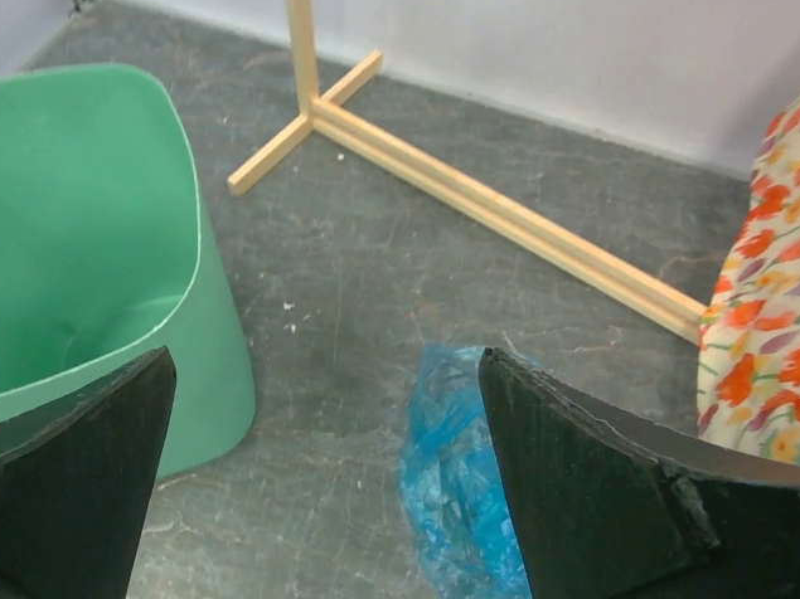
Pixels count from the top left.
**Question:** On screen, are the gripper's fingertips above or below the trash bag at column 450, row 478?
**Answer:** Above

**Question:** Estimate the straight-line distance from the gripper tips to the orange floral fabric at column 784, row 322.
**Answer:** 400 mm

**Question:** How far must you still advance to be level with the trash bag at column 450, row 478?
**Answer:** 79 mm

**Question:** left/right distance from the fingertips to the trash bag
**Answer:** Right 96 mm

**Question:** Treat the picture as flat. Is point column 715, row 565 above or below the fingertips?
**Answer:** Below

